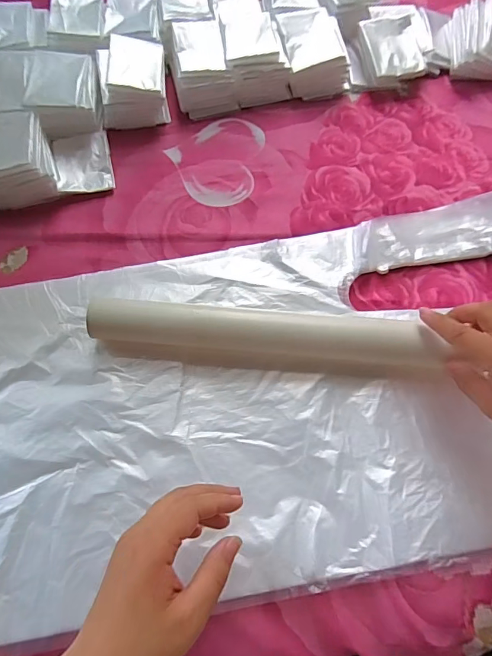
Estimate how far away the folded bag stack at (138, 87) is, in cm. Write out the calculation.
Opposite edges: (133, 37), (133, 129)
Physical size ≈ 11.2 cm
Apparent size = 129 - 37 = 92 px
Focal length ≈ 420 px
Depth = focal length · physical size / apparent size = 420 · 11.2 / 92 = 51.1 cm
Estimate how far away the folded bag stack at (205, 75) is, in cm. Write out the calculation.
Opposite edges: (188, 21), (212, 117)
Physical size ≈ 12.2 cm
Apparent size = √((212 - 188)² + (117 - 21)²) = 99 px
Depth = focal length · physical size / apparent size = 420 · 12.2 / 99 = 51.8 cm
